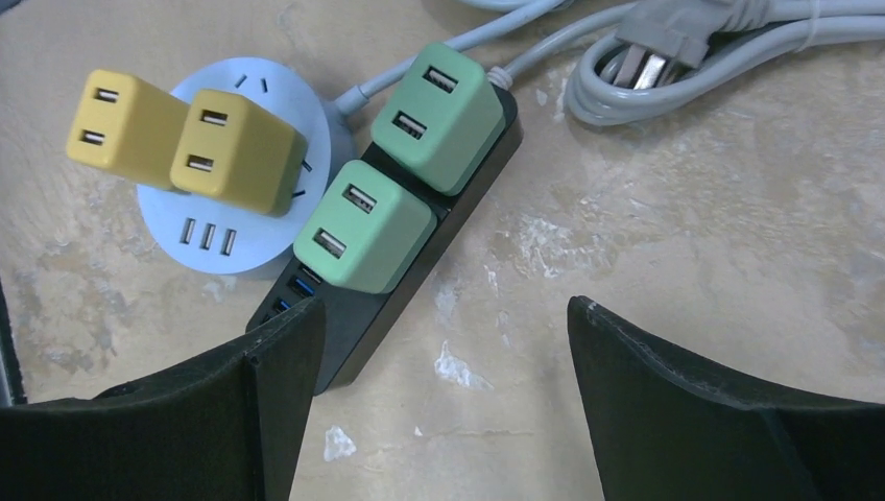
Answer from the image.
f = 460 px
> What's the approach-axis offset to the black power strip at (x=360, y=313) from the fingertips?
0.020 m
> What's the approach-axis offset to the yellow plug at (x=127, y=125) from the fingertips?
0.073 m
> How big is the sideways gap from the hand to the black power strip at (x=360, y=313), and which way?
Left 0.037 m
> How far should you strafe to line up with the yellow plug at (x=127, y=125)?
Left 0.128 m
